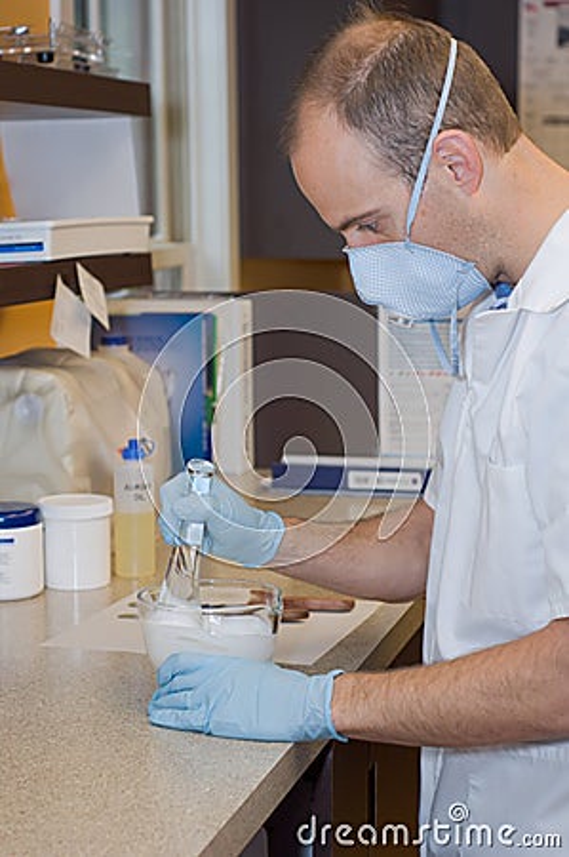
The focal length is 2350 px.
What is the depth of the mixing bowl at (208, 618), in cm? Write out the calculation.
Edge pixels: (138, 619), (281, 610)
Real size ≈ 15.8 cm
Apparent size = √((281 − 138)² + (619 − 610)²) = 143 px
Depth = focal length × real size ÷ apparent size = 2350 × 15.8 ÷ 143 = 259.7 cm
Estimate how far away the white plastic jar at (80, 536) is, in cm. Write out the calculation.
Edge pixels: (75, 493), (75, 591)
Real size ≈ 12.4 cm
Apparent size = 591 − 493 = 98 px
Depth = focal length × real size ÷ apparent size = 2350 × 12.4 ÷ 98 = 297.3 cm
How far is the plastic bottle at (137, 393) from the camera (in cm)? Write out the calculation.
Edge pixels: (106, 334), (170, 474)
Real size ≈ 22.0 cm
Apparent size = √((170 − 106)² + (474 − 334)²) = 154 px
Depth = focal length × real size ÷ apparent size = 2350 × 22.0 ÷ 154 = 335.7 cm
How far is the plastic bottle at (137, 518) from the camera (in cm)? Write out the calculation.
Edge pixels: (134, 438), (134, 580)
Real size ≈ 18.5 cm
Apparent size = 580 − 438 = 142 px
Depth = focal length × real size ÷ apparent size = 2350 × 18.5 ÷ 142 = 306.2 cm
